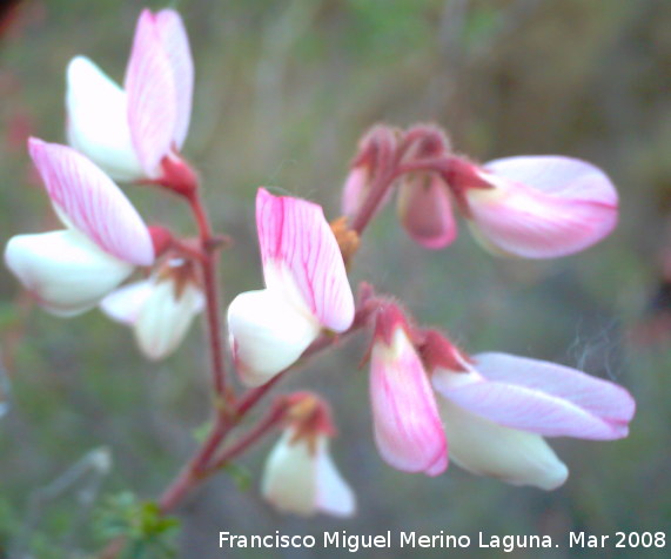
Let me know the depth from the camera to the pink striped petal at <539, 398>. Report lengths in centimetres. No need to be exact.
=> about 8 centimetres
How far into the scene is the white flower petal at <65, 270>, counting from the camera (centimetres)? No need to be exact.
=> about 9 centimetres
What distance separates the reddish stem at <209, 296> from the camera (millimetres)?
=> about 98 millimetres
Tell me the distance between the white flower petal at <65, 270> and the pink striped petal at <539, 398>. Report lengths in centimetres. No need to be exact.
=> about 4 centimetres
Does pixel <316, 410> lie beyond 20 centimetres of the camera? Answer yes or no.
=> no
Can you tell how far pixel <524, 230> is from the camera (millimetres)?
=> about 90 millimetres
